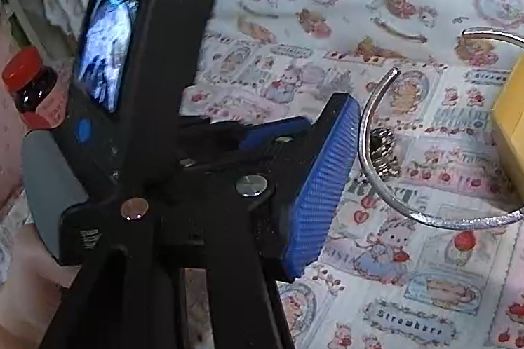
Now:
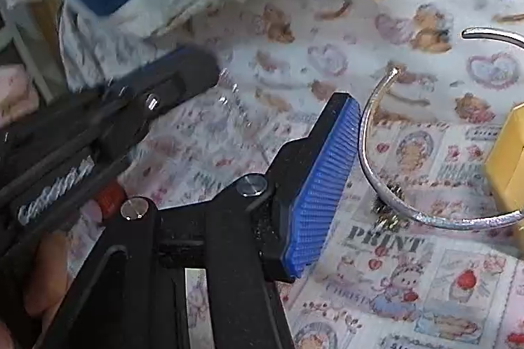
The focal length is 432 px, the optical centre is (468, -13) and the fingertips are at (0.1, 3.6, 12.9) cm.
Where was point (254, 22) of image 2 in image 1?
out of view
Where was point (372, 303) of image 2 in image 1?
[357, 263]
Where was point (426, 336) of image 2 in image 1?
[418, 303]
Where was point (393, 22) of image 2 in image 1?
out of view
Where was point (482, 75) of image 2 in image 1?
[490, 11]
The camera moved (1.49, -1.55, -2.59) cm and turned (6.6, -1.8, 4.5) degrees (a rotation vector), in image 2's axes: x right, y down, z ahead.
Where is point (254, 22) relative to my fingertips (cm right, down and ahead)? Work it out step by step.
Match in image 1: out of view, so can't triangulate
Depth by eye ≈ 32.6 cm
Right of the camera ≈ -17.7 cm
Down from the camera ≈ 2.9 cm
Offset = (right, down, depth) - fingertips = (-17.7, 2.9, 32.6) - (0.1, 3.6, 12.9) = (-17.8, -0.7, 19.7) cm
Would closing now pinch that exact spot? no
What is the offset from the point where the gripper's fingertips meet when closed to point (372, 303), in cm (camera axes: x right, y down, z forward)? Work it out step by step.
Match in image 1: (357, 263)
Lens distortion: too large to triangulate
Depth by eye ≈ 18.9 cm
Right of the camera ≈ -5.3 cm
Down from the camera ≈ 17.6 cm
Offset = (right, down, depth) - fingertips = (-5.3, 17.6, 18.9) - (0.1, 3.6, 12.9) = (-5.4, 14.0, 6.0) cm
Would closing now pinch that exact spot? no
